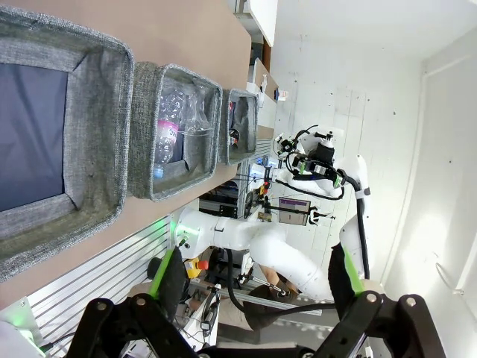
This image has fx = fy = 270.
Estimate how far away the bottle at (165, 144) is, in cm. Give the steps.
Real size ≈ 16.7 cm
Edges: (161, 177), (173, 90)
Apparent size = √((173 - 161)² + (177 - 90)²) = 88 px
Distance = focal length × real size / apparent size = 270 × 16.7 / 88 = 51.2 cm
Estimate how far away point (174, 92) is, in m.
0.49
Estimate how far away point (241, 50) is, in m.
0.93
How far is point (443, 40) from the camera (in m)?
2.10
